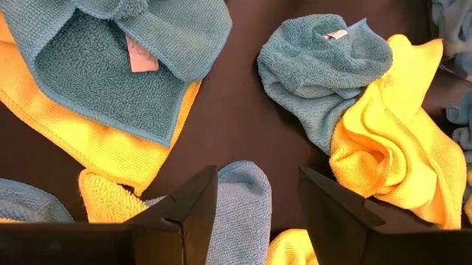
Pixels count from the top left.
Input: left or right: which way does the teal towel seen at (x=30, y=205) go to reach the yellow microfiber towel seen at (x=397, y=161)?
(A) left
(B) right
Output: B
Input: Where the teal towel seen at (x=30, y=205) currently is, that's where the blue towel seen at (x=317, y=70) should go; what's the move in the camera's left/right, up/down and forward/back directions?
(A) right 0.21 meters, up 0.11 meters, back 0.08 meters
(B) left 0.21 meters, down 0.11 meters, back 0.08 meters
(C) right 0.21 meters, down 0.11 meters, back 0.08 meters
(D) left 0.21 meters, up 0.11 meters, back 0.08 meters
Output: B
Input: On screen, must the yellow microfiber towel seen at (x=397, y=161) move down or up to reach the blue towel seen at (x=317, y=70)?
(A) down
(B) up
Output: B
